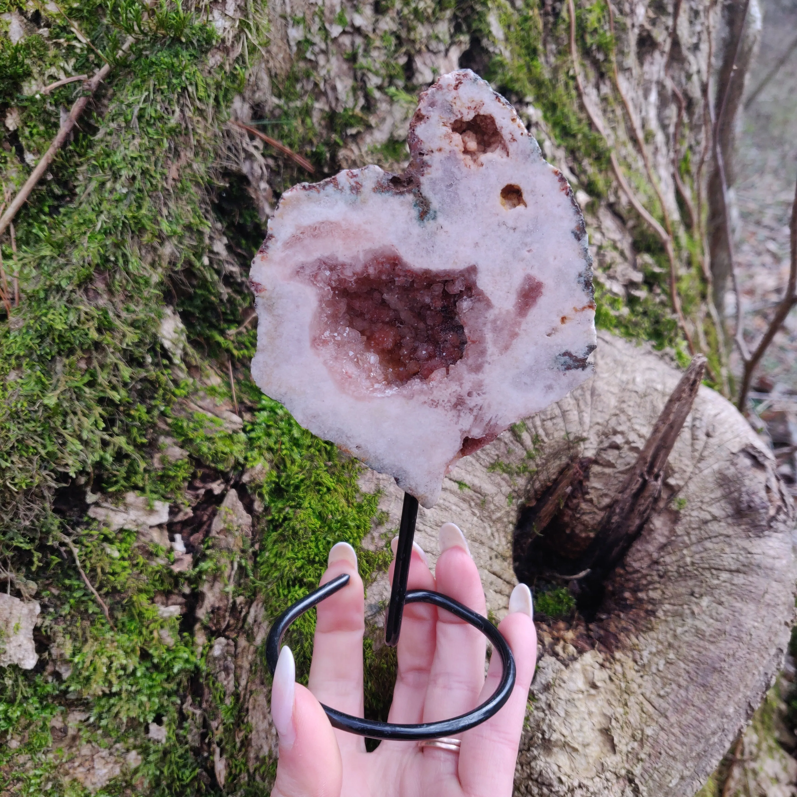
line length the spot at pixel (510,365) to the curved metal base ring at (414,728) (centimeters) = 12
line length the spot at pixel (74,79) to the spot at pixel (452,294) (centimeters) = 19
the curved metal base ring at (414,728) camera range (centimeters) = 20
